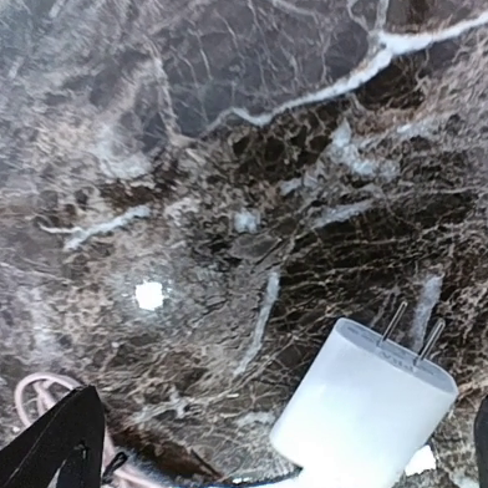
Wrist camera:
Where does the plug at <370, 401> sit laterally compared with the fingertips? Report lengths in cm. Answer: right 1.8 cm
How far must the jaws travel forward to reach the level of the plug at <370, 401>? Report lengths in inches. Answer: 0.5 in
